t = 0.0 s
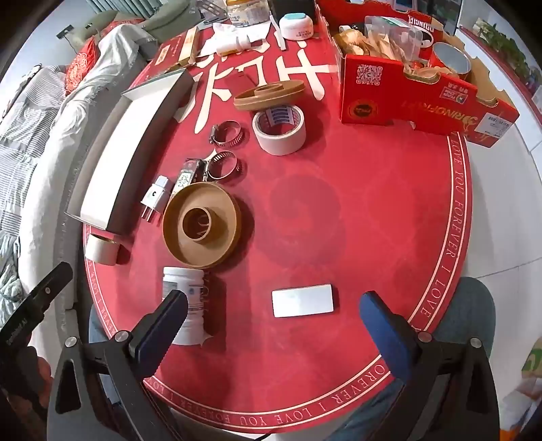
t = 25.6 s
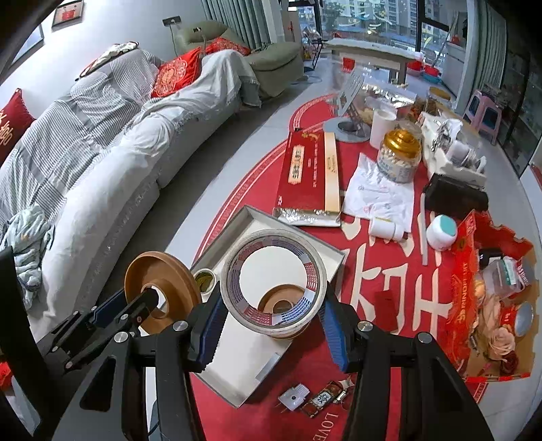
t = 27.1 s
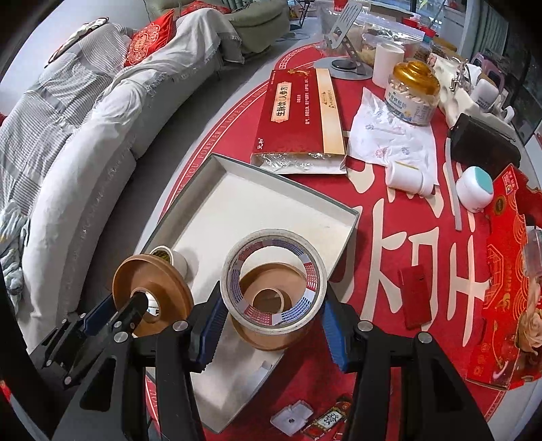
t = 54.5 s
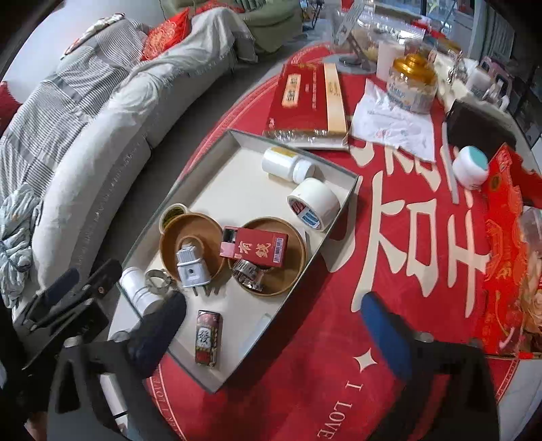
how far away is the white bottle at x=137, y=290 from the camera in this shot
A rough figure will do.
21 centimeters
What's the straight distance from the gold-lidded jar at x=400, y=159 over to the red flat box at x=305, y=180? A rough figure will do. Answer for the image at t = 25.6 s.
21 centimeters
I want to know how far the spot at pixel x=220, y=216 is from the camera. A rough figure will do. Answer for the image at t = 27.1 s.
26 centimeters
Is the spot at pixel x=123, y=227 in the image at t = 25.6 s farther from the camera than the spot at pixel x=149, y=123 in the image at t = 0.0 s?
Yes
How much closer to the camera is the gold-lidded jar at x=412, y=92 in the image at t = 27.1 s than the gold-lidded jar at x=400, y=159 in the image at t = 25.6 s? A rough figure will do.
14 centimeters
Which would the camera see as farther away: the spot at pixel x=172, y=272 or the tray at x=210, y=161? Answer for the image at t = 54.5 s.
The tray at x=210, y=161
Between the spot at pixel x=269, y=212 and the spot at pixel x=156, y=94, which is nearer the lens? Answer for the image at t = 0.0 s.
The spot at pixel x=269, y=212
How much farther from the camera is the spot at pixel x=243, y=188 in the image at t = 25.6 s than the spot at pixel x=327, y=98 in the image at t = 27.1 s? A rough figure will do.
17 centimeters
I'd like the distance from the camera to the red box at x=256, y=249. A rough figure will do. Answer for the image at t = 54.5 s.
20 centimeters
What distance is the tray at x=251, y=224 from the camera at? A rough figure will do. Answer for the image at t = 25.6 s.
40 centimeters
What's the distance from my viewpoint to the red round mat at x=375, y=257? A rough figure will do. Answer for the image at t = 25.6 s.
33 centimeters
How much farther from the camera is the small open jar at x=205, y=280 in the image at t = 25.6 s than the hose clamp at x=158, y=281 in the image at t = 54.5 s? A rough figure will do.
10 centimeters
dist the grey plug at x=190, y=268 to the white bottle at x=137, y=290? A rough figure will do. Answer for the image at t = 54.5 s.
8 centimeters
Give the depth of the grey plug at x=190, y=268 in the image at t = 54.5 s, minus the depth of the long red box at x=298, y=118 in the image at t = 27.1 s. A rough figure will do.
-7 centimeters
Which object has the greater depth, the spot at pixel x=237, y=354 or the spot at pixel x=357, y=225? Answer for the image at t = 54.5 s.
The spot at pixel x=357, y=225
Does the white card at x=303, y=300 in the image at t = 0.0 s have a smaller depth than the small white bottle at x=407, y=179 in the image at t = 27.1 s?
Yes
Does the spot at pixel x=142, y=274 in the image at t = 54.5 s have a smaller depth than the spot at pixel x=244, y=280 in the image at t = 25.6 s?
Yes
